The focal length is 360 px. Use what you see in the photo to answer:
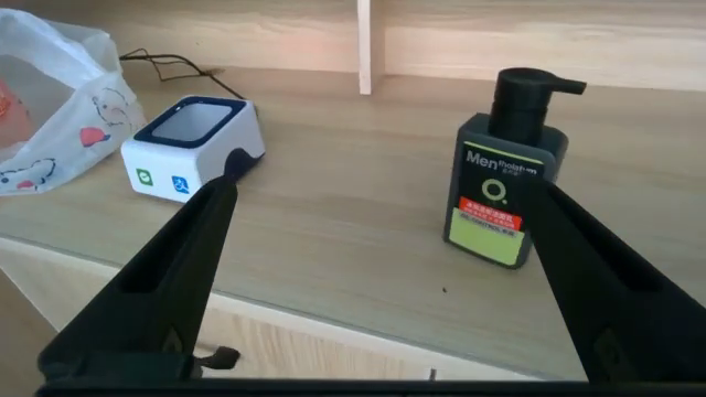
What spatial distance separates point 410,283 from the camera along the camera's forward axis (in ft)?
0.891

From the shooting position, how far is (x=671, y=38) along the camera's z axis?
1.611 feet

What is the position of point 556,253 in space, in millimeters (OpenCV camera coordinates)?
(54, 15, 95)

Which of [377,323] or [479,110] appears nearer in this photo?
[377,323]

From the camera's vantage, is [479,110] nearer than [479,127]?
No

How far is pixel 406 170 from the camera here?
1.306 ft

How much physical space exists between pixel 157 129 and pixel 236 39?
42.3 cm

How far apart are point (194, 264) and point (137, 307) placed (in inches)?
0.72

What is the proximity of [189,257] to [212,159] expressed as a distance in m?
0.283

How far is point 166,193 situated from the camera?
1.156ft

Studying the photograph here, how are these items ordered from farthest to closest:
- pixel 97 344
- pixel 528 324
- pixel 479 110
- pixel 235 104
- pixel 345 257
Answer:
1. pixel 479 110
2. pixel 235 104
3. pixel 345 257
4. pixel 528 324
5. pixel 97 344

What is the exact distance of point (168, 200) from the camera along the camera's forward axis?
371 mm

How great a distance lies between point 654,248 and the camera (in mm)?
290

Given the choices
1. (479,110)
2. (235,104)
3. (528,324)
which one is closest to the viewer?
(528,324)

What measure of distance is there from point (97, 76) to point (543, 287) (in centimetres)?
57.9

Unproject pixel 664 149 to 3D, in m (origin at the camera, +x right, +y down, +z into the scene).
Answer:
(0.355, -0.055, 0.408)

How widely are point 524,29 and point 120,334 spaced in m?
0.623

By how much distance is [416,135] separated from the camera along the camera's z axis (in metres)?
0.462

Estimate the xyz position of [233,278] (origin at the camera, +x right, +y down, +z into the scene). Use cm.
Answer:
(-9.2, 6.3, 28.3)

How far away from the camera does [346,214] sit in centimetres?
34.1

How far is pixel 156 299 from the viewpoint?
7.3cm

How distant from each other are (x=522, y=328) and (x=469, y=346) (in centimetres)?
4.0
